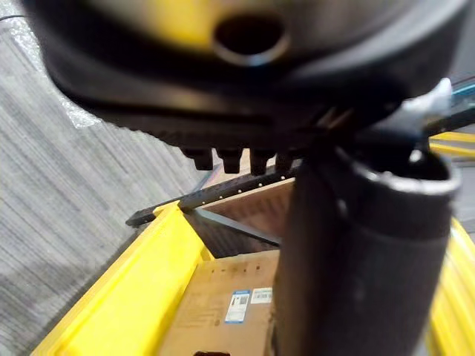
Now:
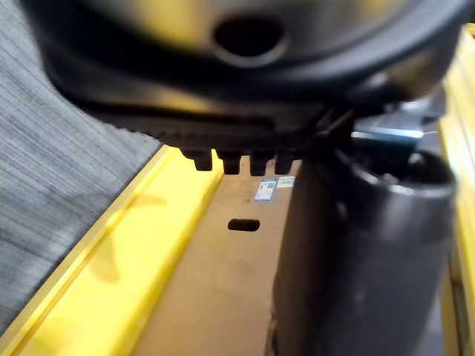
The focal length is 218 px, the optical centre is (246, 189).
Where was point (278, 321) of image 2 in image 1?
on the gripper
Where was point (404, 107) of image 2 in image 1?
moved
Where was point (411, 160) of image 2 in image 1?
on the gripper
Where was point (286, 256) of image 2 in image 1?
on the gripper
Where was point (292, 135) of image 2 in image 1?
on the gripper
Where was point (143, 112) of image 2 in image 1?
on the gripper
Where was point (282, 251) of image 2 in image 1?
on the gripper
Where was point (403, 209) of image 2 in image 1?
moved
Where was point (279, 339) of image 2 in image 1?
on the gripper
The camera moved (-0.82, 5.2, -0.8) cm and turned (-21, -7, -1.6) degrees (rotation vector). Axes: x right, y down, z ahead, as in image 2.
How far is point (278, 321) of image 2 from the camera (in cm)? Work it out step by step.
In image 1: it moves with the camera, so can't triangulate
Depth by eye ≈ 7.4 cm
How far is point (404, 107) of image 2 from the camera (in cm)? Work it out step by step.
In image 1: it moved, so can't triangulate
Depth by eye ≈ 4.9 cm
